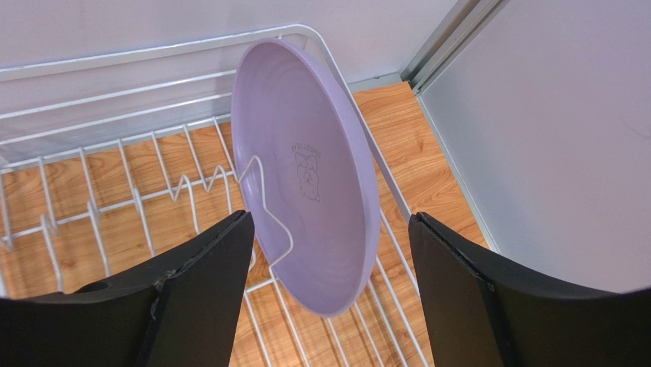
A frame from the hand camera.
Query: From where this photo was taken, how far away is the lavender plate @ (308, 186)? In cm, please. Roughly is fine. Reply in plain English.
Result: I'd say 27 cm.
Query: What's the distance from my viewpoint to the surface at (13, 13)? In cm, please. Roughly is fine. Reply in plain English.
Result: About 20 cm from the camera.
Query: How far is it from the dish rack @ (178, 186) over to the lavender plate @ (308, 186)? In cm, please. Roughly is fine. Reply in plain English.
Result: Estimated: 13 cm.
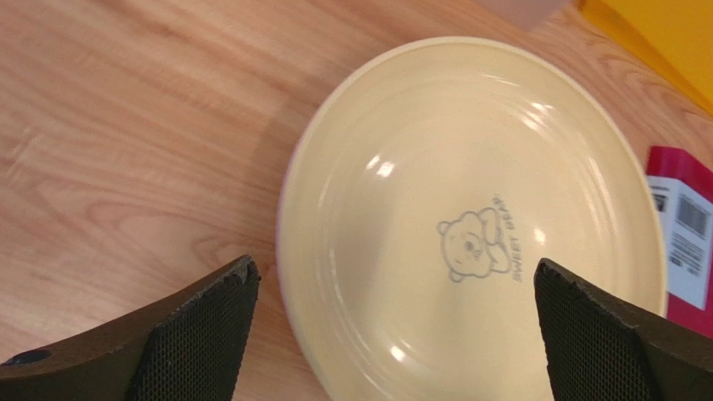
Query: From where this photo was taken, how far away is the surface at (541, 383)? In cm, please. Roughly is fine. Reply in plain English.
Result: I'd say 23 cm.
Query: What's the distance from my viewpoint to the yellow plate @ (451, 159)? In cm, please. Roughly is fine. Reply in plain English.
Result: About 24 cm from the camera.
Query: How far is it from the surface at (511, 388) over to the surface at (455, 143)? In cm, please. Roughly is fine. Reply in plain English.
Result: Estimated: 12 cm.
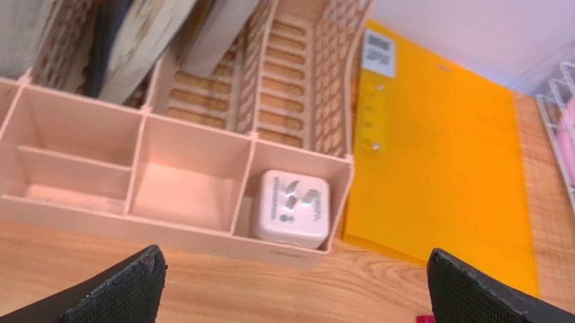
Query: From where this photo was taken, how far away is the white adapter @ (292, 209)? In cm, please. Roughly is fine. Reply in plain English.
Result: I'd say 36 cm.
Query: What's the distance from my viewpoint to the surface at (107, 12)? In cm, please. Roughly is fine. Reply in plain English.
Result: About 39 cm from the camera.
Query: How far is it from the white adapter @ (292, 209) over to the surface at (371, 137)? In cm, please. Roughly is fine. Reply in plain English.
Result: Estimated: 17 cm.
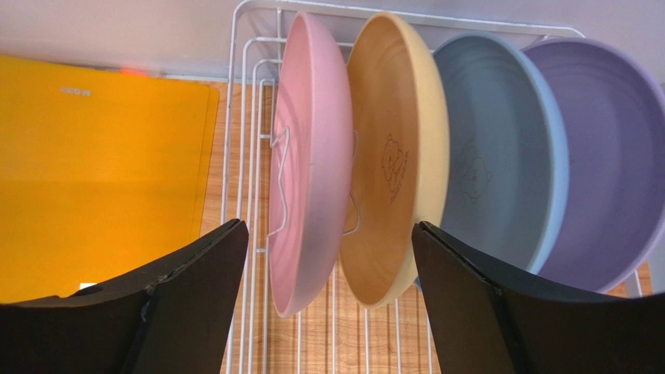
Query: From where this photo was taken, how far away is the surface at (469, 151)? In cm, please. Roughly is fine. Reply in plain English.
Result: I'd say 25 cm.
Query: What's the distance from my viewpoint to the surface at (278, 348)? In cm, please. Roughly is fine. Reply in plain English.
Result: About 31 cm from the camera.
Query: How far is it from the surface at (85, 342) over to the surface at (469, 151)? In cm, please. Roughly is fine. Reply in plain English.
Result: Estimated: 25 cm.
